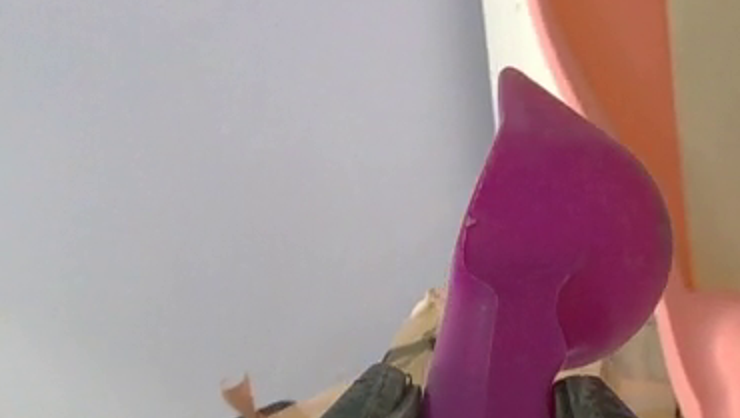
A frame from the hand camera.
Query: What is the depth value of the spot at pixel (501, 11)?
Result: Roughly 88.2 centimeters.
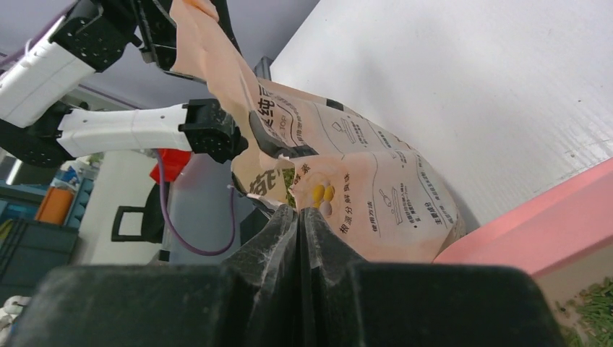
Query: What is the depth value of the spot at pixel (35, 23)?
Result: Roughly 60.6 centimeters.
